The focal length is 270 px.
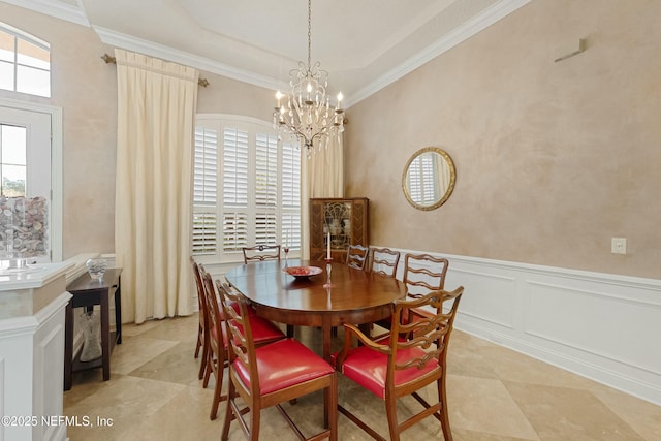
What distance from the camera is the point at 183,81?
11.5 feet

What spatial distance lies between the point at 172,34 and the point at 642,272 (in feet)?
16.5

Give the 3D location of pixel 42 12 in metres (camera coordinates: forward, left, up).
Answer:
(2.89, 3.04, 2.19)

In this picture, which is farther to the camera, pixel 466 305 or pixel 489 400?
pixel 466 305

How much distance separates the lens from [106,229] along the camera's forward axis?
321cm

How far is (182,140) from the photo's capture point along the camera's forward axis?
349cm

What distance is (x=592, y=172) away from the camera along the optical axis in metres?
2.25

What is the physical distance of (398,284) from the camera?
2.18m

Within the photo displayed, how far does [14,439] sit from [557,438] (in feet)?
9.06

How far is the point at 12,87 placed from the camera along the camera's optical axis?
279 cm

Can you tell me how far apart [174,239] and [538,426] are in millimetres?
3815

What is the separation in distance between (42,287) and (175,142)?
2613 millimetres

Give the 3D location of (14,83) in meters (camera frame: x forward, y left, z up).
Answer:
(2.80, 3.22, 1.40)

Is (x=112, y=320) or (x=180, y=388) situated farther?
(x=112, y=320)

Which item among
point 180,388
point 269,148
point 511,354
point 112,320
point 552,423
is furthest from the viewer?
point 269,148

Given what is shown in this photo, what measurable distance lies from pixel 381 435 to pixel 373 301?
79 cm

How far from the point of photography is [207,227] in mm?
3803

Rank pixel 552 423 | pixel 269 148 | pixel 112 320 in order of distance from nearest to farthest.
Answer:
pixel 552 423
pixel 112 320
pixel 269 148

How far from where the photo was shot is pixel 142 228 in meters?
3.21

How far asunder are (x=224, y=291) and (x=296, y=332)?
212 cm

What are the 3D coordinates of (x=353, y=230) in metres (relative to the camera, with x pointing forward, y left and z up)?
(4.29, -0.36, -0.16)

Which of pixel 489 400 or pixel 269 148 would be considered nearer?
pixel 489 400

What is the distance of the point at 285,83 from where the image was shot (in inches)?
168
